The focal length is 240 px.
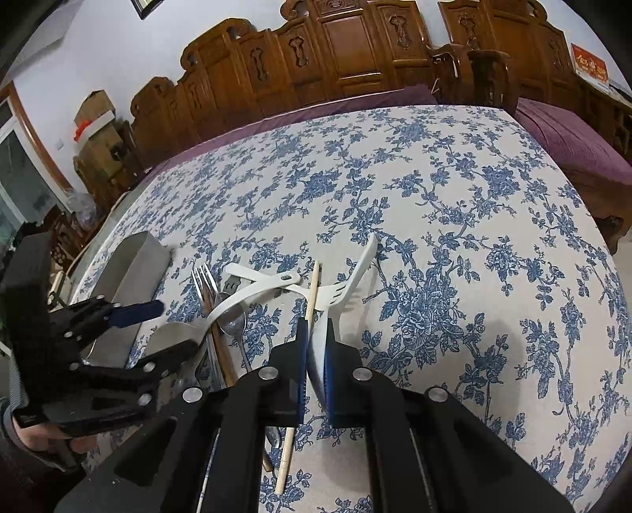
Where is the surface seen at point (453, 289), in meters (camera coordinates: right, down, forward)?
(0.107, 0.018, 0.165)

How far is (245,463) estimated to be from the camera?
0.130ft

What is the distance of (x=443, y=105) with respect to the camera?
370 millimetres

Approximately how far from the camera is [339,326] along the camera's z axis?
0.180m

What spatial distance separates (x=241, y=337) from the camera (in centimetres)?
20.0

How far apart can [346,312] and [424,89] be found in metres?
1.028

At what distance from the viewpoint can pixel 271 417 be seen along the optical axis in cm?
6.3

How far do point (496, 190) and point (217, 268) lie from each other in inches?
13.08

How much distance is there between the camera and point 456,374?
12.9cm

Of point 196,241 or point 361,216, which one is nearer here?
point 361,216

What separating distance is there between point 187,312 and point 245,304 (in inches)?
3.16

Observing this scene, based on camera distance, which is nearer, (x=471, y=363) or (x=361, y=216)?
(x=471, y=363)

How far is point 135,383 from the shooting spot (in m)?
0.110

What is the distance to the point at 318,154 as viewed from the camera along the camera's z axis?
0.359m

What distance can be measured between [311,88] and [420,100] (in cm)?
53.1

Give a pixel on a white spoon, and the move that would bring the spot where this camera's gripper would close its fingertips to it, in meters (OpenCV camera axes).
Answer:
(356, 272), offset (0.031, -0.031, 0.061)

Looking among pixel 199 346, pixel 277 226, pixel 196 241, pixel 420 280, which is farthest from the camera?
pixel 196 241

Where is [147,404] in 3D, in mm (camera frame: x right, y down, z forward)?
(-101, 84, 104)
